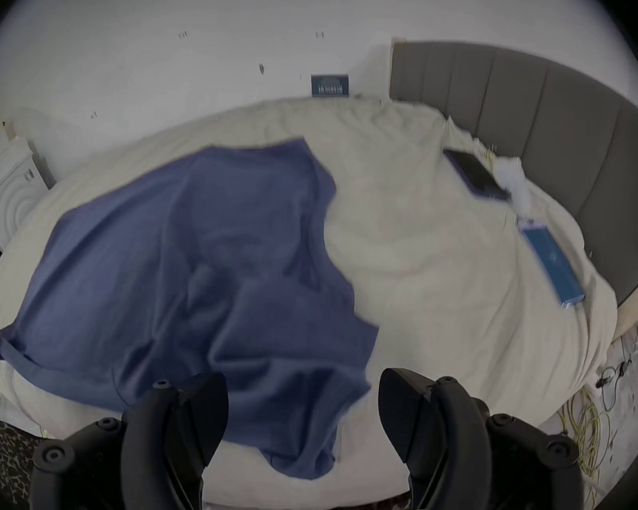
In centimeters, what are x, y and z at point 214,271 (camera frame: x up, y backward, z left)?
(-1.6, -20.8, 10.4)

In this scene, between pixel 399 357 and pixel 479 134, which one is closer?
pixel 399 357

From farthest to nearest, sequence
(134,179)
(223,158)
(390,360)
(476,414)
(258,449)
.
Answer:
(134,179) > (223,158) > (390,360) > (258,449) > (476,414)

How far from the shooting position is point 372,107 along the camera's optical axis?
2.094 ft

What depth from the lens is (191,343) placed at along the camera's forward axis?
0.534ft

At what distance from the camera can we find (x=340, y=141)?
41.8 cm

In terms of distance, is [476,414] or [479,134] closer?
[476,414]

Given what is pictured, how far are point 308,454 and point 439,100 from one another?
0.828 meters

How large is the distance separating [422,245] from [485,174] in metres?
0.275

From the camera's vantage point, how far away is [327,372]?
0.493ft

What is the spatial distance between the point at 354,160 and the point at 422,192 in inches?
4.99

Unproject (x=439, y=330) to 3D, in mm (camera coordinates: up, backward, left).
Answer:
(-63, -170, -106)

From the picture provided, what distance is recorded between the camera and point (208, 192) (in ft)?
0.987

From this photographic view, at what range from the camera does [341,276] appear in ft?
0.677

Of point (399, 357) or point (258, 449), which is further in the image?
point (399, 357)

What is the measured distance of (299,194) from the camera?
292mm

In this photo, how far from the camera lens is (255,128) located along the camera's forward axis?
0.517 metres

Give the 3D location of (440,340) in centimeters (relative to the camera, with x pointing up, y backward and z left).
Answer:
(-7.0, -16.4, -10.4)

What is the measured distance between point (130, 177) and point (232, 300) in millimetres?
503

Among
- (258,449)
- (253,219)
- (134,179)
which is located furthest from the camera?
(134,179)

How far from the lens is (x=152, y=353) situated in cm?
15.0

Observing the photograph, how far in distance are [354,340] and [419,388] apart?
0.090 meters

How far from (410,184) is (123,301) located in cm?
41.0
